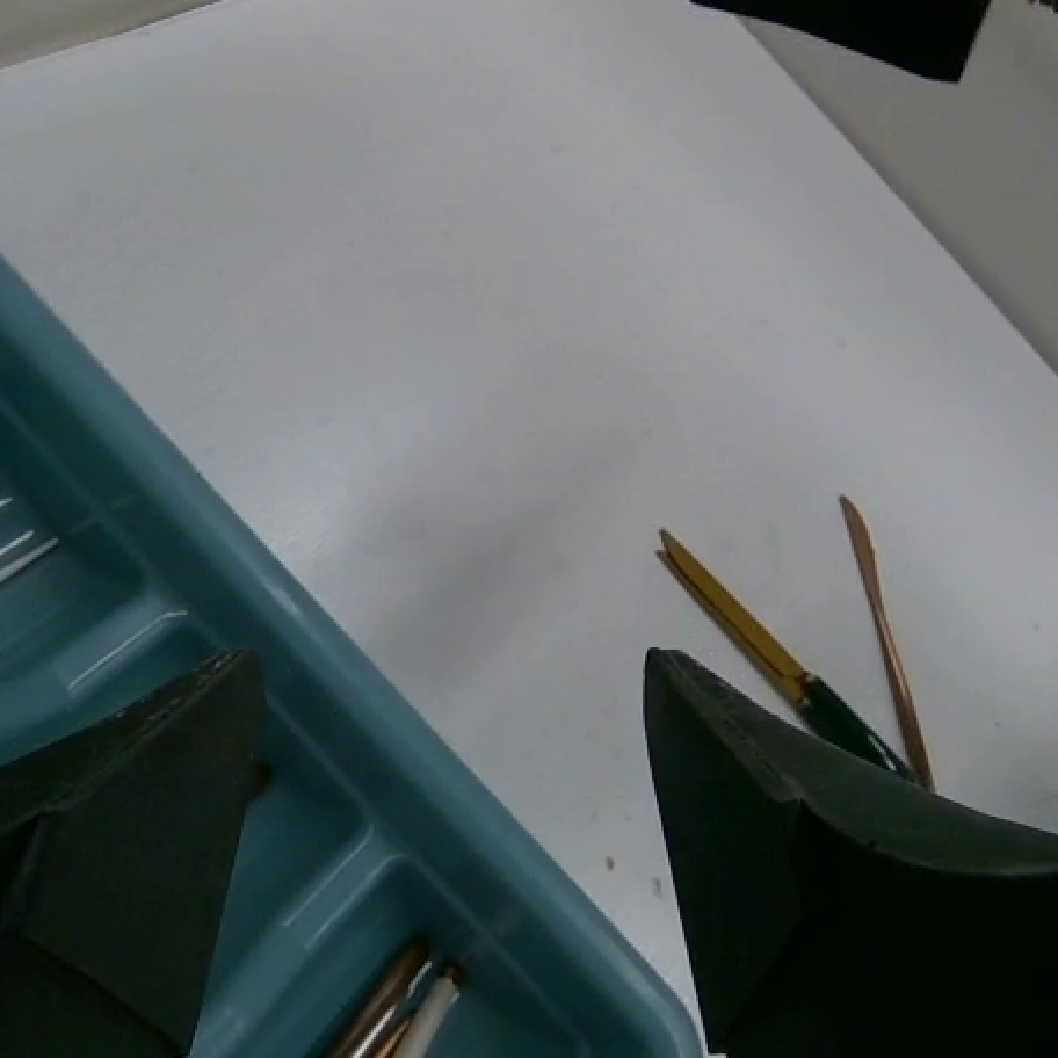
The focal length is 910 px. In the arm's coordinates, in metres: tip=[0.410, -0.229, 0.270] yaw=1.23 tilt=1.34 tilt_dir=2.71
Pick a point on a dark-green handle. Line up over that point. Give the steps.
Dark-green handle: at (813, 706)
Spot straight below the gripper: (247, 855)
Gap right in the picture ≈ 0.294 m
Gap up in the picture ≈ 0.089 m
Picture right, in the arm's axes = (cos(yaw), sin(yaw)) = (cos(1.23), sin(1.23)) = (0.334, 0.942)
Picture up, in the arm's axes = (-sin(yaw), cos(yaw)) = (-0.942, 0.334)
Move = gap right × picture right + gap up × picture up = 0.294 × (0.334, 0.942) + 0.089 × (-0.942, 0.334) = (0.014, 0.307) m
Goal = tip + move = (0.410, -0.229) + (0.014, 0.307) = (0.424, 0.078) m
Distance to move = √(0.014² + 0.307²) = 0.307 m
Lined up already (within 0.02 m)? 0.307 ≥ 0.02, so no
